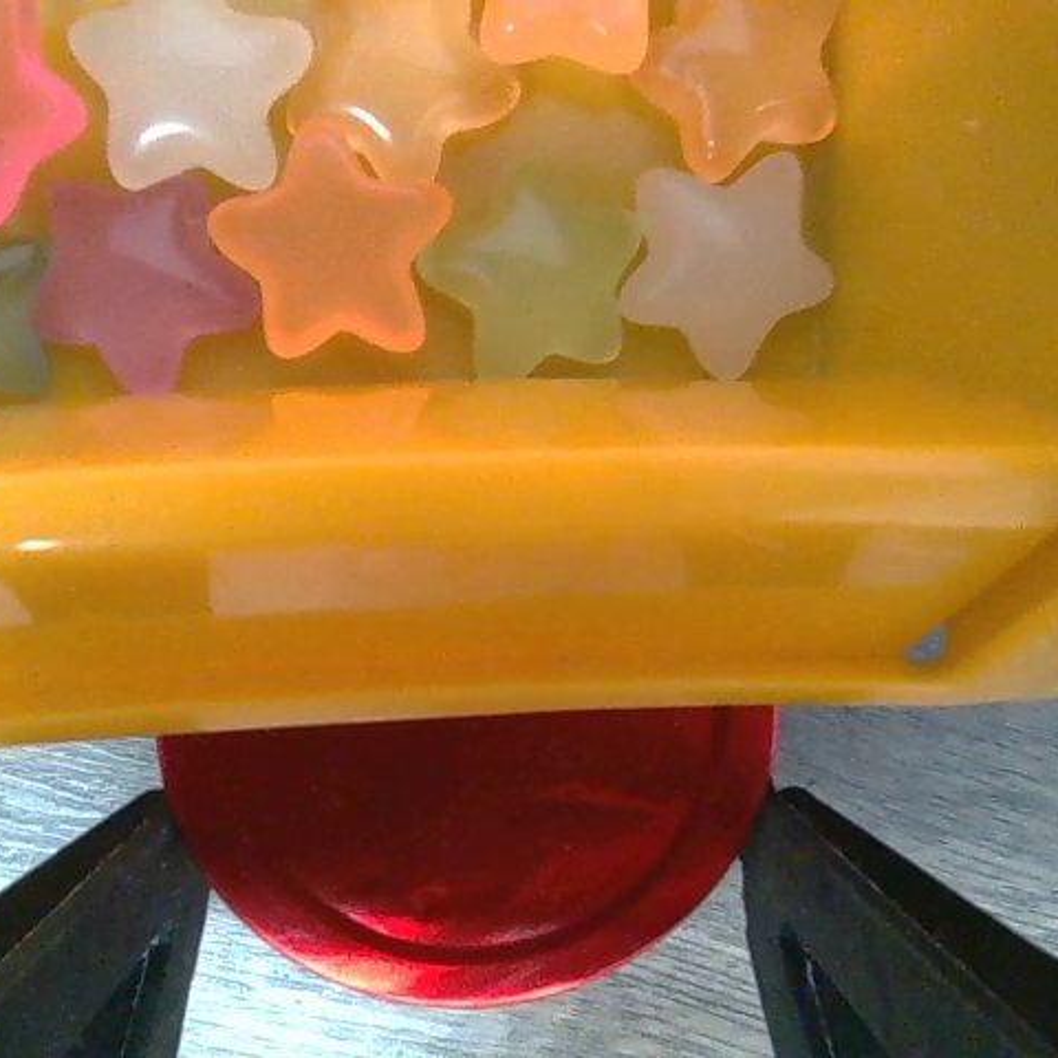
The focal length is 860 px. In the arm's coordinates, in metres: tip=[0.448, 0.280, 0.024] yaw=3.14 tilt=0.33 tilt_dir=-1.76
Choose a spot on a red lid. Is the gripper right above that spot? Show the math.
Red lid: pixel (486, 860)
Going straight down, the gripper lands at: (472, 839)
Gap right in the image ≈ 0.001 m
Gap up in the image ≈ 0.000 m
Image right, in the arm's axes = (cos(yaw), sin(yaw)) = (cos(3.14), sin(3.14)) = (-1.000, 0.002)
Image up, in the arm's axes = (-sin(yaw), cos(yaw)) = (-0.002, -1.000)
Move = gap right · image right + gap up · image up = 0.001 · (-1.000, 0.002) + 0.000 · (-0.002, -1.000) = (-0.001, 0.000) m
New position = tip + move = (0.448, 0.280) + (-0.001, 0.000) = (0.447, 0.280) m
Length of the move = √((-0.001)² + 0.000²) = 0.001 m
Lined up (within 0.02 m)? 0.001 < 0.02, so yes
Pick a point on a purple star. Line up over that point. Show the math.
Purple star: pixel (137, 285)
Going straight down, the gripper lands at: (472, 839)
Gap right in the image ≈ -0.033 m
Gap up in the image ≈ 0.059 m
Image right, in the arm's axes = (cos(yaw), sin(yaw)) = (cos(3.14), sin(3.14)) = (-1.000, 0.002)
Image up, in the arm's axes = (-sin(yaw), cos(yaw)) = (-0.002, -1.000)
Move = gap right · image right + gap up · image up = -0.033 · (-1.000, 0.002) + 0.059 · (-0.002, -1.000) = (0.033, -0.059) m
New position = tip + move = (0.448, 0.280) + (0.033, -0.059) = (0.481, 0.221) m
Length of the move = √(0.033² + (-0.059)²) = 0.068 m
Already lined up (within 0.02 m)? 0.068 ≥ 0.02, so no
